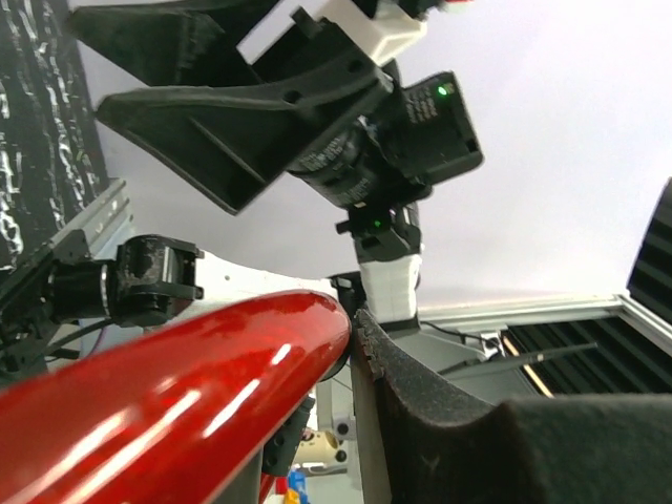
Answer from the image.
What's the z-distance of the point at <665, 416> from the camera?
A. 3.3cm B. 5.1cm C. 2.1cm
A
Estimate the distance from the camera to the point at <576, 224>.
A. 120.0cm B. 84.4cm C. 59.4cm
B
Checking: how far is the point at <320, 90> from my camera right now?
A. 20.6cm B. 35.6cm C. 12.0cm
A
